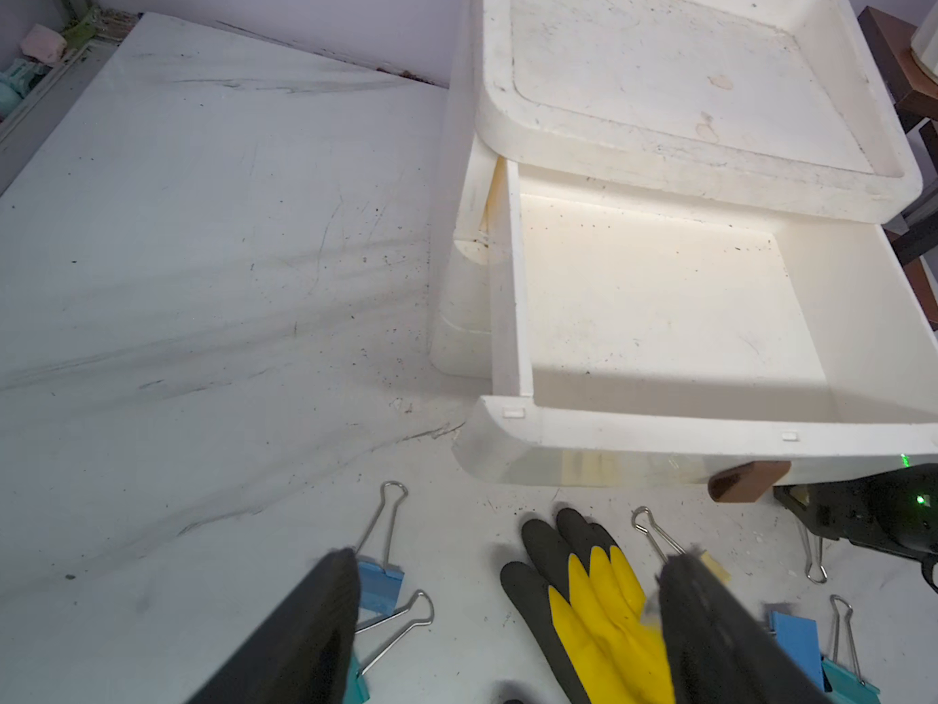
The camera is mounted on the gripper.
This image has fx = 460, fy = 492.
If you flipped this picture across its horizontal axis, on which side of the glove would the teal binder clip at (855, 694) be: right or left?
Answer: Right
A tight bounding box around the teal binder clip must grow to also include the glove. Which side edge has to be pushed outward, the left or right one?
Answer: Left
